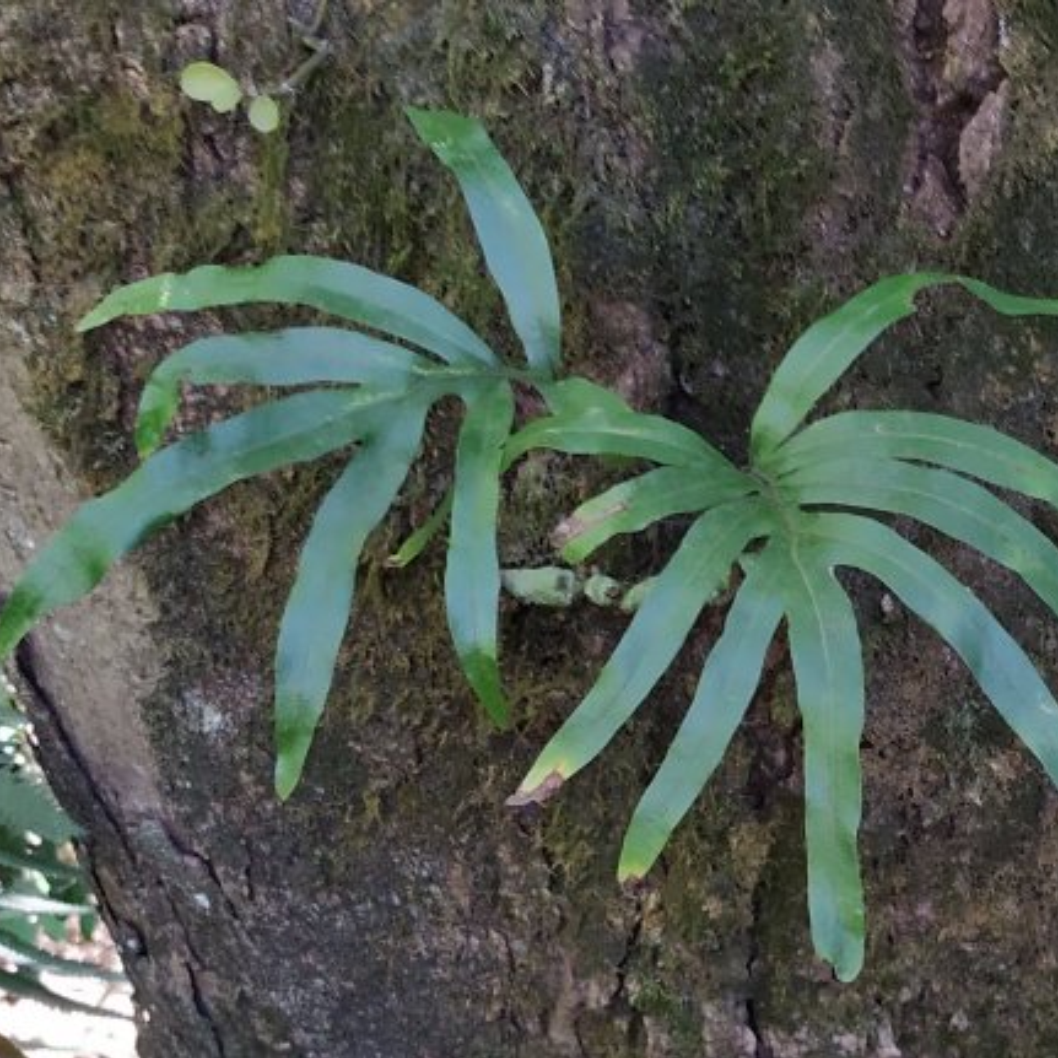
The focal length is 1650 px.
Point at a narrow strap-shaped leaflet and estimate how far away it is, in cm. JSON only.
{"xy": [828, 749], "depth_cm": 45.1}
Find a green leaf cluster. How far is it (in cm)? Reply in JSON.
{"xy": [688, 474], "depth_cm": 46.3}
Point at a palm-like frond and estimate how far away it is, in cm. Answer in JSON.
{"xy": [806, 592], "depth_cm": 46.2}
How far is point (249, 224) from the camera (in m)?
0.49
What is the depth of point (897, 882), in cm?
52.4
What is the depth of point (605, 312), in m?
0.50
